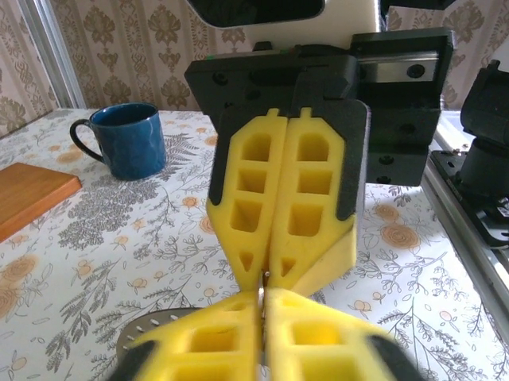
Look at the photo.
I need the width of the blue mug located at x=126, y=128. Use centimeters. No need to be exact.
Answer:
12 centimeters
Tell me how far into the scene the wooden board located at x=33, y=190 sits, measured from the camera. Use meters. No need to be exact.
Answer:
0.39 meters
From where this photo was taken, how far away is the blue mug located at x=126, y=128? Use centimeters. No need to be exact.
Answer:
38 centimeters
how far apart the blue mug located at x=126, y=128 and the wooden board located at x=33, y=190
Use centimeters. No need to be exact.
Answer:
14 centimeters
